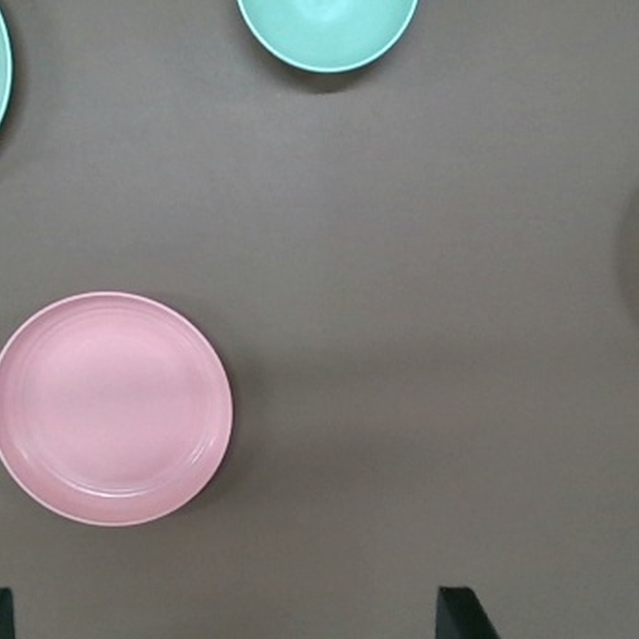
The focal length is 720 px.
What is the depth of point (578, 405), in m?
0.62
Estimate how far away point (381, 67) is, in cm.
57.1
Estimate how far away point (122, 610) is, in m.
0.64
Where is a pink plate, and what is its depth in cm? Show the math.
Location: (108, 403)
Opposite edges: (110, 292), (110, 525)
Apparent span = 525 − 292 = 233 px
Actual span ≈ 19.7 cm
Distance from the camera = focal length × actual span / apparent span = 720 × 19.7 / 233 = 60.9 cm
